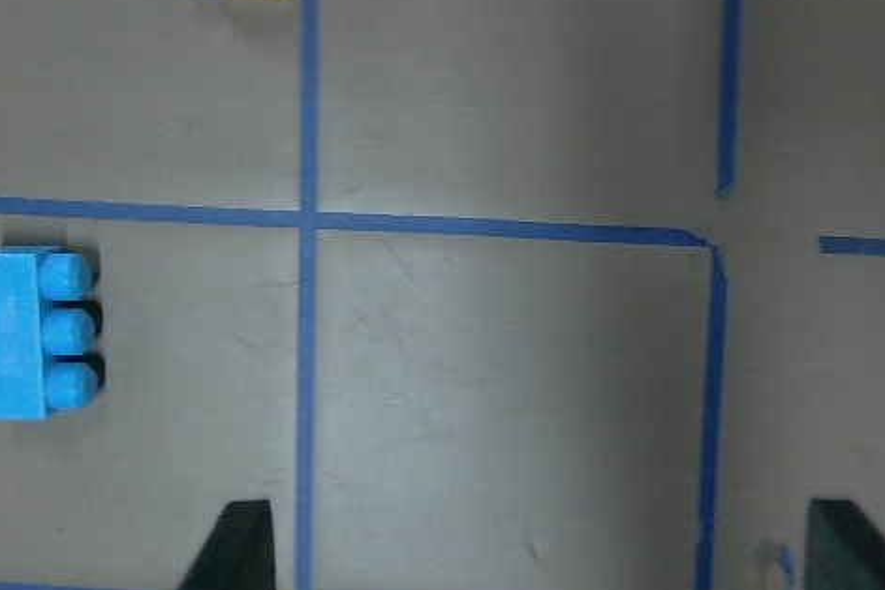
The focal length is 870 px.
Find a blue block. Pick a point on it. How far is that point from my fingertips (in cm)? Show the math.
Where the fingertips would meet: at (546, 513), depth ≈ 16.0 cm
Blue block: at (19, 286), depth ≈ 48.7 cm
Ahead = object depth - fingertip depth = 48.7 - 16.0 = 32.7 cm
Right of the fingertips ≈ -26.9 cm
Down from the fingertips ≈ -1.0 cm
Straight-line distance = √(ahead² + right² + down²) = √(32.7² + (-26.9)² + (-1.0)²) = 42.4 cm
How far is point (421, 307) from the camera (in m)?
0.514
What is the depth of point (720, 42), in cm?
49.6
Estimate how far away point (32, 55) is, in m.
0.507
